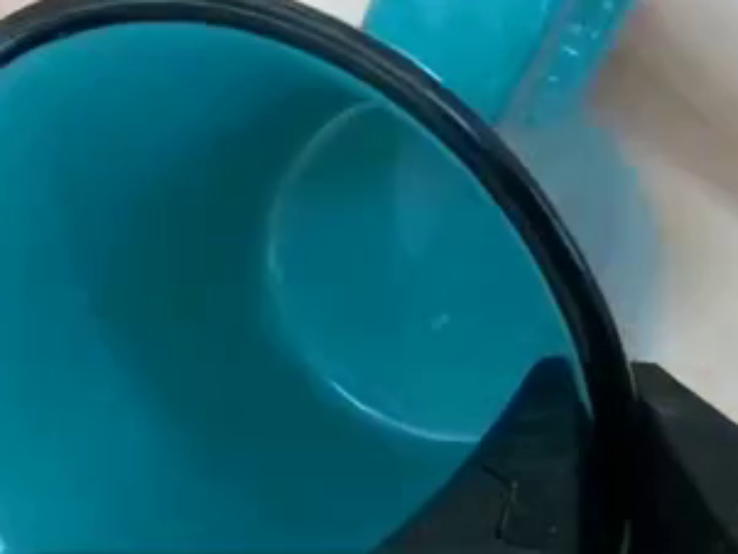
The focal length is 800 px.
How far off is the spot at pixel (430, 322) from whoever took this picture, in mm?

Roughly 149 mm.

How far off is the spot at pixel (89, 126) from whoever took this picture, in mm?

Roughly 124 mm.

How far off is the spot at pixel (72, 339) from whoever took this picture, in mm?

Roughly 139 mm.

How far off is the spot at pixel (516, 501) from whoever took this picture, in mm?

Roughly 66 mm.

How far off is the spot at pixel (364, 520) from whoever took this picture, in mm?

Roughly 144 mm.

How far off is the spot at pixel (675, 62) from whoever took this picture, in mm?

Roughly 164 mm.

